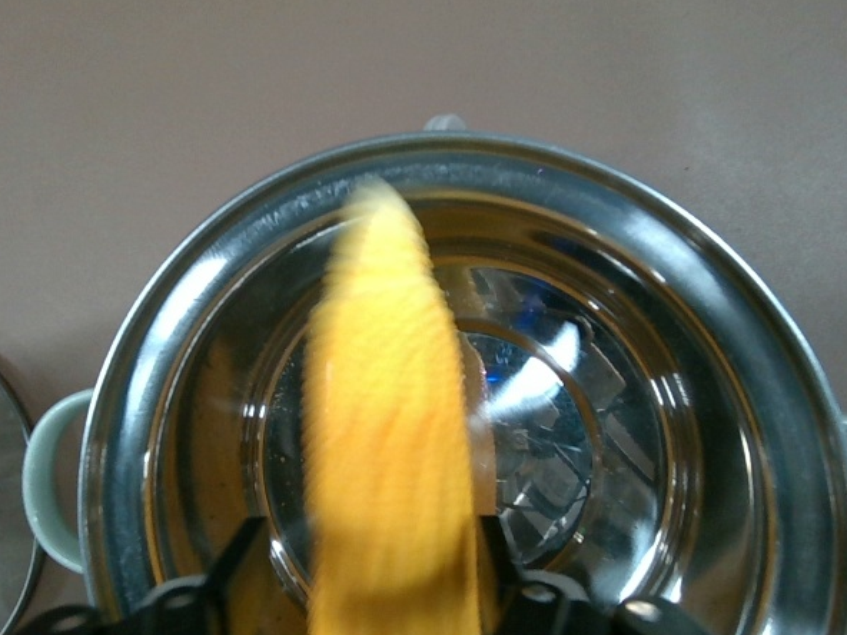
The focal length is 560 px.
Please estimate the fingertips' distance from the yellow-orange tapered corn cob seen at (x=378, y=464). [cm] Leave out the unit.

2.2

